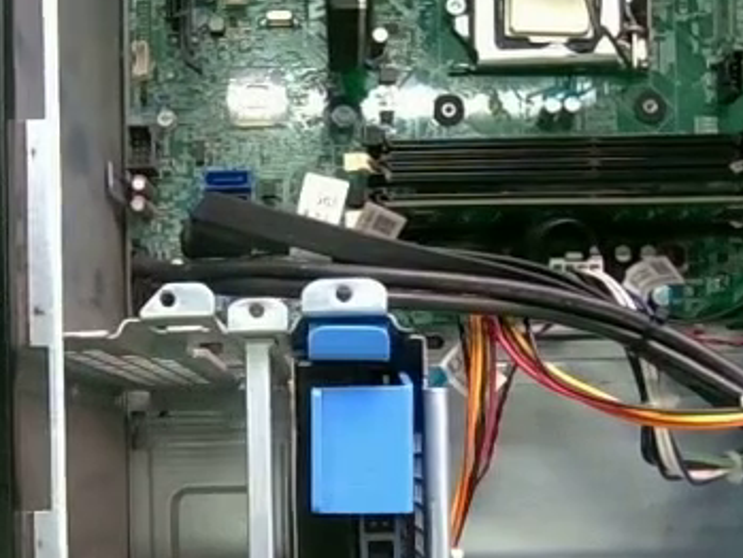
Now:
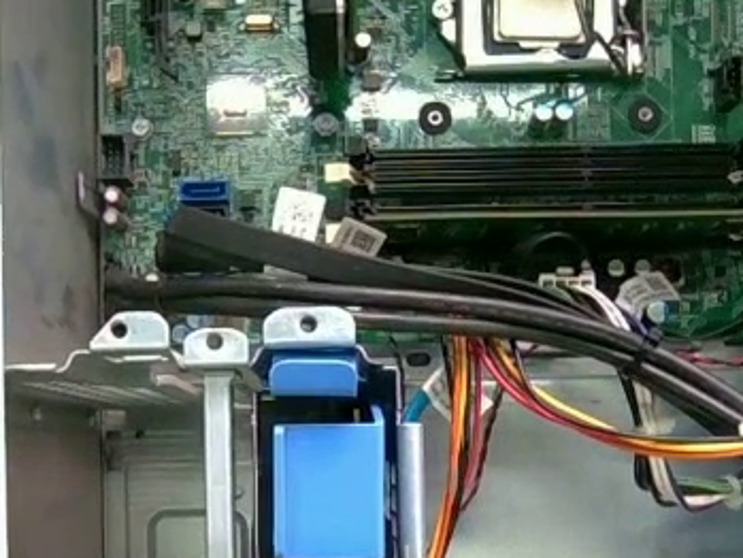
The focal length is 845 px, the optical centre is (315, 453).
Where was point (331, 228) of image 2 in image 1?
[351, 215]
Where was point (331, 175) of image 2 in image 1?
[349, 164]
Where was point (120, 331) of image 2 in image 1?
[168, 300]
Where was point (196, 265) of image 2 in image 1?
[222, 249]
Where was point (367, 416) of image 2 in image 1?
[396, 381]
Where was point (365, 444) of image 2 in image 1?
[395, 405]
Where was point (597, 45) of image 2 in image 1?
[604, 40]
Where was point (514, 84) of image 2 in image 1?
[524, 77]
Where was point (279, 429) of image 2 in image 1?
[317, 391]
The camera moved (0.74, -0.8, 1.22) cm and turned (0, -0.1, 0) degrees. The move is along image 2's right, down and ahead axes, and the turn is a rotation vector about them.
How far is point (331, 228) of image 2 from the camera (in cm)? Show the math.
In image 1: (351, 215)
Lens distortion: small
Corrected for the turn = (351, 215) rotated by (0, 0.1, 0) degrees = (352, 215)
Shift in x = 352 − 331 = 21 px
Pixels from centre = 352 − 315 = 37 px
Depth = (focal length × move right − pixels from centre × move ahead) ÷ shift = (845 × 0.74 − 37 × 1.22) ÷ 21 = (625.3 − 45.14) ÷ 21 = 580.16 ÷ 21 = 27.6 cm
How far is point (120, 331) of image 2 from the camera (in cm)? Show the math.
In image 1: (168, 300)
Lens distortion: small
Corrected for the turn = (168, 300) rotated by (0, 0.1, 0) degrees = (170, 300)
Shift in x = 170 − 120 = 50 px
Pixels from centre = 170 − 315 = -145 px
Depth = (focal length × move right − pixels from centre × move ahead) ÷ shift = (845 × 0.74 − (-145) × 1.22) ÷ 50 = (625.3 − (-176.9)) ÷ 50 = 802.2 ÷ 50 = 16.0 cm
